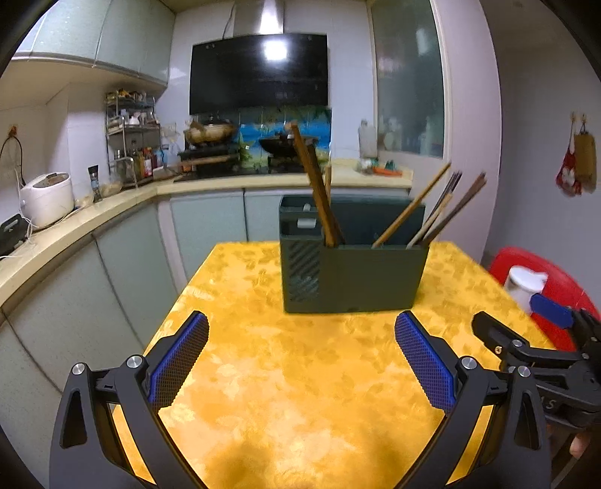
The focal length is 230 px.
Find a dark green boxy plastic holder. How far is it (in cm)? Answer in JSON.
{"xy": [351, 277], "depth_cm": 31.0}
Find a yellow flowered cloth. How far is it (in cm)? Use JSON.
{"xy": [284, 401], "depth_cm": 20.9}
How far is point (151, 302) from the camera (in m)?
0.88
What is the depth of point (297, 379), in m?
0.24
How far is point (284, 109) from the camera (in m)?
1.27
